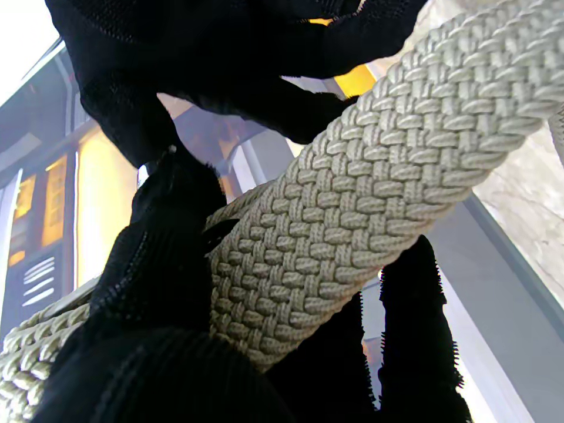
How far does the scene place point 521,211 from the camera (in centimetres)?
33.1

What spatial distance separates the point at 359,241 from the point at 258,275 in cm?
2.3

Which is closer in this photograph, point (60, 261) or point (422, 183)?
point (422, 183)

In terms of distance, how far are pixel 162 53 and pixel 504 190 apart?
13.83 inches

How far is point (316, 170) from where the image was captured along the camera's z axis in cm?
6.9

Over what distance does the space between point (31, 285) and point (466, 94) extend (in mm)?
773

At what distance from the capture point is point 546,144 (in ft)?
0.789

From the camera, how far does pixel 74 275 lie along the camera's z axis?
57.1 centimetres

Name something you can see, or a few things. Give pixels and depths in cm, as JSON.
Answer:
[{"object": "cream braided belt", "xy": [362, 194], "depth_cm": 6.7}]

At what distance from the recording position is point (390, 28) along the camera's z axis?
0.123 meters

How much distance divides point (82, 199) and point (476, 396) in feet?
2.414

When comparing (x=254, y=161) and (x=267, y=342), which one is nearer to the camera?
(x=267, y=342)

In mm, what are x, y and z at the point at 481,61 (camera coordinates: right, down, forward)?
(38, -28, 64)

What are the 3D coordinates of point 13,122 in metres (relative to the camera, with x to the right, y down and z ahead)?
(-0.811, -0.269, 0.917)

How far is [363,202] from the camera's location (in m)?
0.067

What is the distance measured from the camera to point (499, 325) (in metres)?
0.366

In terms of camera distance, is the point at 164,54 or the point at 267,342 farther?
the point at 164,54

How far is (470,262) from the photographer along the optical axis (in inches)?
15.74
